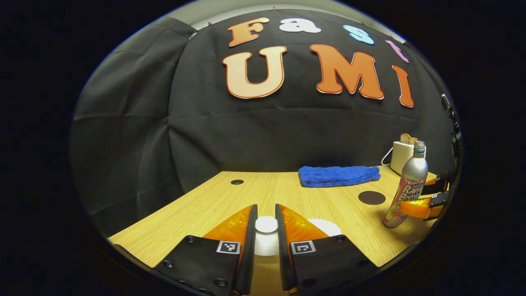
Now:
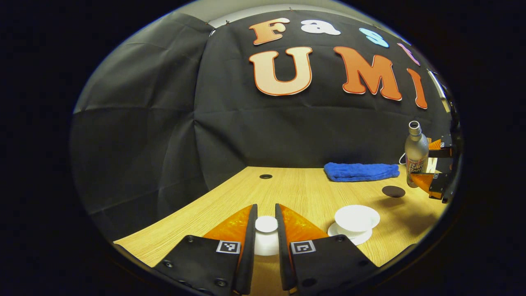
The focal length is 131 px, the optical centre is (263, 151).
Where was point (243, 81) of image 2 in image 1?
[217, 84]
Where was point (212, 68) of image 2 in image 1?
[187, 72]
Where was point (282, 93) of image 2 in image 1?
[253, 96]
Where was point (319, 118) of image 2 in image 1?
[292, 121]
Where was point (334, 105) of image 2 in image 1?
[308, 107]
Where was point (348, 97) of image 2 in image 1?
[322, 97]
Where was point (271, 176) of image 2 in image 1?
[242, 181]
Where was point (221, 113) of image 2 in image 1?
[193, 117]
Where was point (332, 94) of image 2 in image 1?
[306, 95]
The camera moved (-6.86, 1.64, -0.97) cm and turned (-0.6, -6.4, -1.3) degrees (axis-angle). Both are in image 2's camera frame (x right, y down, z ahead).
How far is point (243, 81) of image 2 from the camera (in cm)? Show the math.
Same point in image 1: (217, 84)
Lens distortion: too large to triangulate
Depth by eye ≈ 59.3 cm
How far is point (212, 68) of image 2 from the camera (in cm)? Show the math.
Same point in image 1: (187, 72)
Lens distortion: too large to triangulate
Depth by eye ≈ 58.4 cm
